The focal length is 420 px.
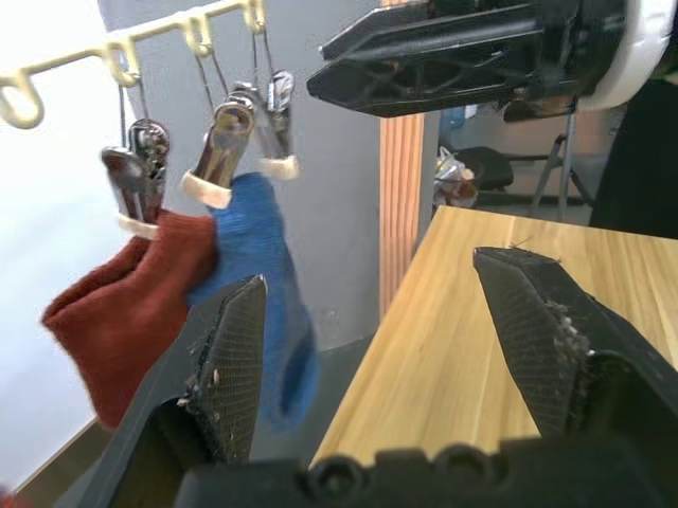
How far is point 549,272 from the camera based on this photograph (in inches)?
3.22

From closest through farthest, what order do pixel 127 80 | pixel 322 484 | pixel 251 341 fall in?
pixel 322 484
pixel 251 341
pixel 127 80

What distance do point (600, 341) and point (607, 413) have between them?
1.2 centimetres

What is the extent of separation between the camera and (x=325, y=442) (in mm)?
291

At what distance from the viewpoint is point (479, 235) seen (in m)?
0.51

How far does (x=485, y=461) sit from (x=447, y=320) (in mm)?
350

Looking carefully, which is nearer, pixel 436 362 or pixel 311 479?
pixel 311 479

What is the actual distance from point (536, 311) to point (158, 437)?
0.220 ft

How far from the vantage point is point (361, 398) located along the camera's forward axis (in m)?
0.33

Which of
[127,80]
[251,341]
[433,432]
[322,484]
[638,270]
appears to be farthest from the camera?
[638,270]

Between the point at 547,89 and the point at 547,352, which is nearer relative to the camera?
the point at 547,352

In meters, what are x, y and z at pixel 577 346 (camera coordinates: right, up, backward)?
(0.037, -0.015, -0.065)

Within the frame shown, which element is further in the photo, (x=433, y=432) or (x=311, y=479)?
(x=433, y=432)

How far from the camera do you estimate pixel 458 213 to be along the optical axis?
0.56 metres

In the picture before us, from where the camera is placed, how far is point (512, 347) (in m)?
0.09

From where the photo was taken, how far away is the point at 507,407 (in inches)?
12.65

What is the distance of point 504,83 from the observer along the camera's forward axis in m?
0.13

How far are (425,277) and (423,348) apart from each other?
3.95 inches

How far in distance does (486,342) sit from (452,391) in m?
0.06

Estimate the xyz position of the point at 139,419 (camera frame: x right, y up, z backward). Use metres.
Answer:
(-0.030, -0.025, -0.062)

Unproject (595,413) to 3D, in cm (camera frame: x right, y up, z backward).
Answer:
(4.0, -2.6, -6.6)

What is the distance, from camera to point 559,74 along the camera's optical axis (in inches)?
4.87
